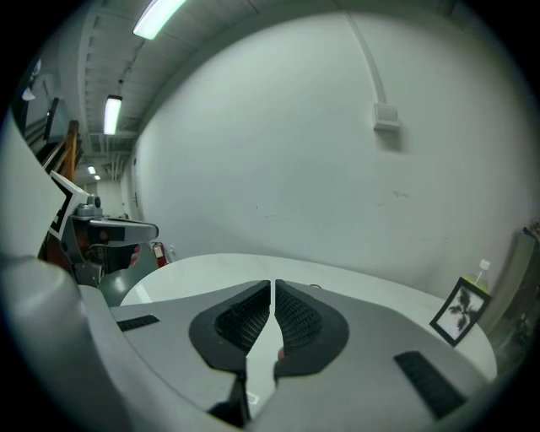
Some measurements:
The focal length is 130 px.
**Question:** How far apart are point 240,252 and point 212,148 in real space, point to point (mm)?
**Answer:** 665

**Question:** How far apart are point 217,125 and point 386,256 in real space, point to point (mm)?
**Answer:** 1107

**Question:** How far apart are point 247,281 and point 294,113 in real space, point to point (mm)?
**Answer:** 706

